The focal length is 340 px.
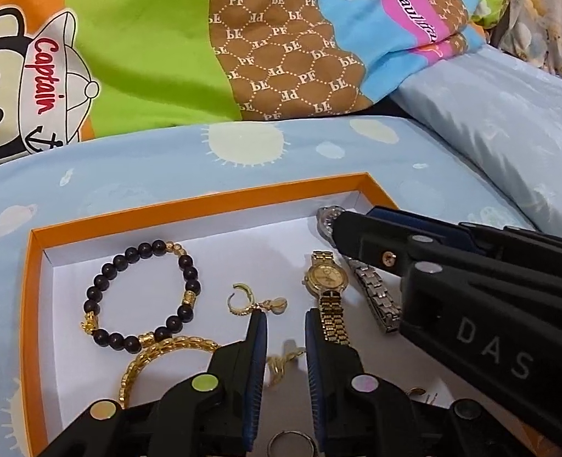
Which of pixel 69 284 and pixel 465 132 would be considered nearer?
pixel 69 284

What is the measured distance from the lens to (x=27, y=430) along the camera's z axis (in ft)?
0.26

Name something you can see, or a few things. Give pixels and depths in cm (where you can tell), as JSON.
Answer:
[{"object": "matt orange card box", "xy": [36, 313], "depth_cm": 12.4}, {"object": "bracelet", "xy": [143, 294]}]

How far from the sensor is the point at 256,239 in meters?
0.20

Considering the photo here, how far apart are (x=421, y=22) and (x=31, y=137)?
1.764ft

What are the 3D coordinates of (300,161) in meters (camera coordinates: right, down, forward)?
(0.015, -0.053, 0.261)

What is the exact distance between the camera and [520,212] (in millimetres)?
271

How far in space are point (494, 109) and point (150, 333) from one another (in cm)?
43.6

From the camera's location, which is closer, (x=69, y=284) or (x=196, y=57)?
(x=69, y=284)

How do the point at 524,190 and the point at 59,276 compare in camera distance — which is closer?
the point at 59,276

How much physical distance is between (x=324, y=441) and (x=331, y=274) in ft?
0.40

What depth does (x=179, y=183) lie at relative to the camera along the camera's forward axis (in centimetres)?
22.3

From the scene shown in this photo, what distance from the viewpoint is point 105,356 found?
136mm

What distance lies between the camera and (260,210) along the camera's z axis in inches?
7.80

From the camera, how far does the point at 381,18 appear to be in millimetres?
384

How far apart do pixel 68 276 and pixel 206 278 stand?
8.0 cm

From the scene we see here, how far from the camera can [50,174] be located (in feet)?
0.68

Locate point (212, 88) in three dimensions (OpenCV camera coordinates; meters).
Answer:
(-0.066, -0.134, 0.299)
